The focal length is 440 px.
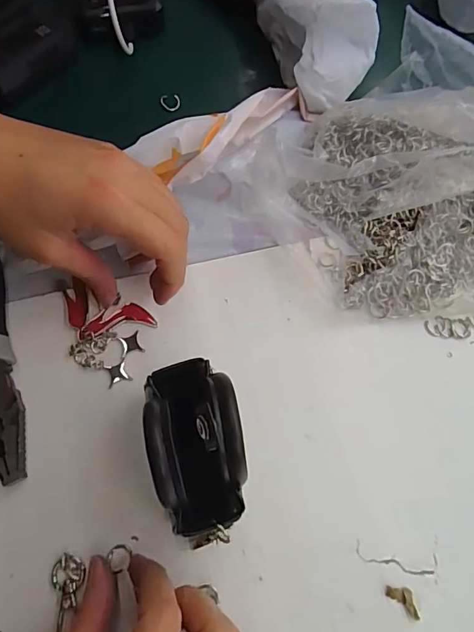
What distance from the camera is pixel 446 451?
272 mm

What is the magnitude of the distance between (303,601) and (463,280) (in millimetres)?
205

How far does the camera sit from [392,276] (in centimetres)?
28.2

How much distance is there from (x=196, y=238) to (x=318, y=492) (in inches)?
6.57

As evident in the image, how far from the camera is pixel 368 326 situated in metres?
0.286

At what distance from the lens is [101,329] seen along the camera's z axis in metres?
0.264

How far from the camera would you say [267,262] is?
0.964 feet

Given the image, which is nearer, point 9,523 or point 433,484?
point 9,523

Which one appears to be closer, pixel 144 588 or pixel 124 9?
pixel 144 588

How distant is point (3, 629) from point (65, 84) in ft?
1.191

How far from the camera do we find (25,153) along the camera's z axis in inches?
7.66

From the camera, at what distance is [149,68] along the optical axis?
0.369 m

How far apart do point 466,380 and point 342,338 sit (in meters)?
0.078

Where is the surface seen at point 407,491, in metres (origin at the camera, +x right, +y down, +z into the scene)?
(0.093, 0.094, 0.261)

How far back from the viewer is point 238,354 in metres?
0.274

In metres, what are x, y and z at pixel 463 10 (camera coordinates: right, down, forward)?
(0.190, -0.259, 0.359)

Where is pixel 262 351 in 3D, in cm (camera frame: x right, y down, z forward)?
(1.5, 2.0, 27.6)

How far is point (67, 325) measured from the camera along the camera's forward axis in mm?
266

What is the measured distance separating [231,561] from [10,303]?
0.632 feet

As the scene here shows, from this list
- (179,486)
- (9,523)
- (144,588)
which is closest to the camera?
(179,486)

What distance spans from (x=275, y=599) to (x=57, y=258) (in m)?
0.203

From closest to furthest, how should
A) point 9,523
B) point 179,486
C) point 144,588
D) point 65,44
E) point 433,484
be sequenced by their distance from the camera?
point 179,486, point 144,588, point 9,523, point 433,484, point 65,44

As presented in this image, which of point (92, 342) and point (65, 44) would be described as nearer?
point (92, 342)
